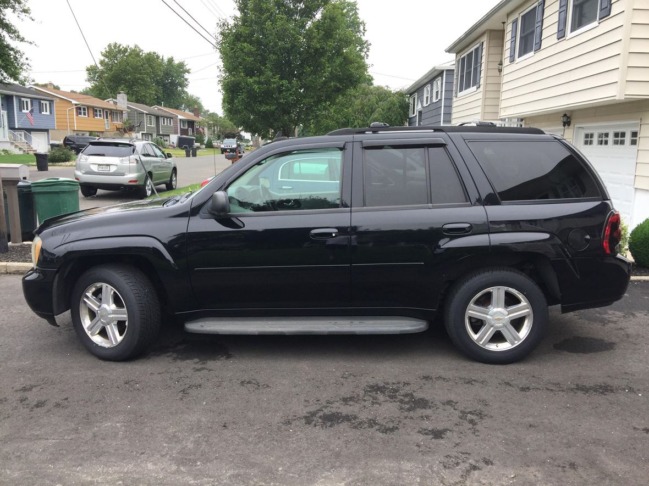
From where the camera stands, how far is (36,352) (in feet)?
15.7

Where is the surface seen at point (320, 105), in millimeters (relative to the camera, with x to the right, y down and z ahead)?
(-143, -5513, 21906)

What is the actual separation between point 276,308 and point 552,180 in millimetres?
2475

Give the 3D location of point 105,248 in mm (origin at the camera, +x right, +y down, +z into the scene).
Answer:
(-1749, 44, 4359)

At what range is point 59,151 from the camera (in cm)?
3319

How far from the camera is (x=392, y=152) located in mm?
4480

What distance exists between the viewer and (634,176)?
989 cm

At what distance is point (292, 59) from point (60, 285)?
1766cm

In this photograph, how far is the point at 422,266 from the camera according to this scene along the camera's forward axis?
4316mm

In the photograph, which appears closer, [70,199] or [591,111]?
[70,199]

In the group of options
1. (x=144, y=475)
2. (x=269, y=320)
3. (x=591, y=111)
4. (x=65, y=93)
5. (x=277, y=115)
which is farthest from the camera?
(x=65, y=93)

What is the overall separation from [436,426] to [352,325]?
3.87 ft

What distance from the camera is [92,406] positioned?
375 cm

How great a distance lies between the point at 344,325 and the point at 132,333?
1.70 m

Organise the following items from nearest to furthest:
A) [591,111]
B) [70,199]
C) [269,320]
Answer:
1. [269,320]
2. [70,199]
3. [591,111]

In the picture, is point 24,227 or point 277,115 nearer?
point 24,227

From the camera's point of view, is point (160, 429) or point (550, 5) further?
point (550, 5)

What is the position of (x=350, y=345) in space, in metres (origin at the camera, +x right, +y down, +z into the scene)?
(0.23, 0.92, 4.91)

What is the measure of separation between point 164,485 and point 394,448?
1295 mm

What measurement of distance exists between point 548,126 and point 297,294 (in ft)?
39.7

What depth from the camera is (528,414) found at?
3602mm

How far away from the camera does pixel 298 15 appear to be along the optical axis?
20.9 metres

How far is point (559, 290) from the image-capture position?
174 inches
